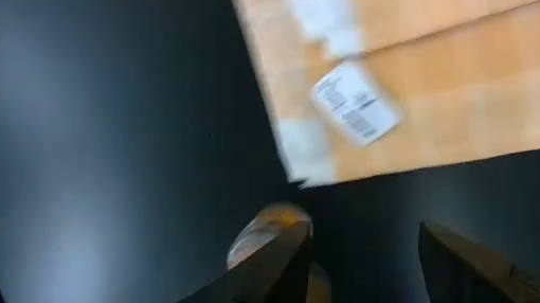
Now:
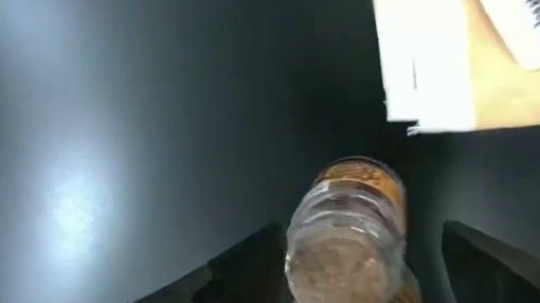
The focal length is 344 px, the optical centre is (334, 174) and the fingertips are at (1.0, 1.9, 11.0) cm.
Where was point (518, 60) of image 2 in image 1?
[351, 144]
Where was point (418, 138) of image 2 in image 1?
[310, 189]
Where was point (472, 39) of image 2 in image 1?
[326, 135]
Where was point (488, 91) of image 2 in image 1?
[340, 161]
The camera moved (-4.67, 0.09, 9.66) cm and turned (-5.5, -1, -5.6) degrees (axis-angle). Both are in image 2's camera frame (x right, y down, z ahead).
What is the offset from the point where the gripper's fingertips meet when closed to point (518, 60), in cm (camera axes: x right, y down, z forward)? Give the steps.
Same point in image 1: (351, 144)
Lens distortion: small
With the camera's turn undone = (351, 144) rotated by (5.5, 1, 5.6) degrees = (362, 112)
Parallax in x = 362 - 518 = -156 px
Pixels from centre = 362 - 334 = 28 px
Depth = (focal length · move right - pixels from centre · move ahead) / parallax = (344 · (-4.67) - 28 · 9.66) / (-156) = (-1606.48 - 270.48) / (-156) = -1876.96 / (-156) = 12.0 cm
Right of the camera = (x - centre x) · depth / focal length = (518 - 334) · 12.0 / 344 = 6.4 cm
Down from the camera = (y - centre y) · depth / focal length = (60 - 174) · 12.0 / 344 = -4.0 cm
Offset = (right, down, depth) - fingertips = (6.4, -4.0, 12.0) - (1.0, 1.9, 11.0) = (5.4, -5.9, 1.0) cm
Between the fingers? no
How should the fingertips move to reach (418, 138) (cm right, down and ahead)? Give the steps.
Same point in image 1: (310, 189)
Lens distortion: small
With the camera's turn undone = (310, 189) rotated by (5.5, 1, 5.6) degrees = (316, 154)
Parallax in x = 316 - 418 = -102 px
Pixels from centre = 316 - 334 = -18 px
Depth = (focal length · move right - pixels from centre · move ahead) / parallax = (344 · (-4.67) - (-18) · 9.66) / (-102) = (-1606.48 - (-173.88)) / (-102) = -1432.6 / (-102) = 14.0 cm
Right of the camera = (x - centre x) · depth / focal length = (418 - 334) · 14.0 / 344 = 3.4 cm
Down from the camera = (y - centre y) · depth / focal length = (138 - 174) · 14.0 / 344 = -1.5 cm
Offset = (right, down, depth) - fingertips = (3.4, -1.5, 14.0) - (1.0, 1.9, 11.0) = (2.4, -3.4, 3.0) cm
Between the fingers? no
